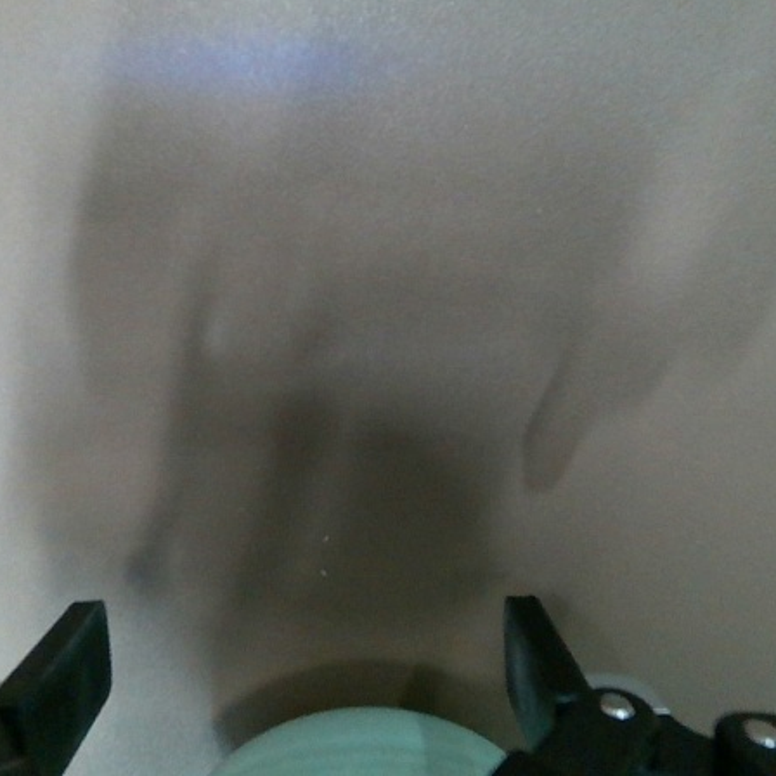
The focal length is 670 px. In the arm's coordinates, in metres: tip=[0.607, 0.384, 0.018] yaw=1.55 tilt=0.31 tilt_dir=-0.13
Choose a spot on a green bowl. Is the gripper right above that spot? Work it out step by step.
Green bowl: at (362, 740)
Spot straight below the gripper: (316, 548)
Gap right in the image ≈ 0.012 m
Gap up in the image ≈ -0.049 m
Image right, in the arm's axes = (cos(yaw), sin(yaw)) = (cos(1.55), sin(1.55)) = (0.021, 1.000)
Image up, in the arm's axes = (-sin(yaw), cos(yaw)) = (-1.000, 0.021)
Move = gap right × image right + gap up × image up = 0.012 × (0.021, 1.000) + (-0.049) × (-1.000, 0.021) = (0.049, 0.011) m
Target = tip + move = (0.607, 0.384) + (0.049, 0.011) = (0.656, 0.395) m
Distance to move = √(0.049² + 0.011²) = 0.050 m
Lined up (within 0.02 m)? 0.050 ≥ 0.02, so no
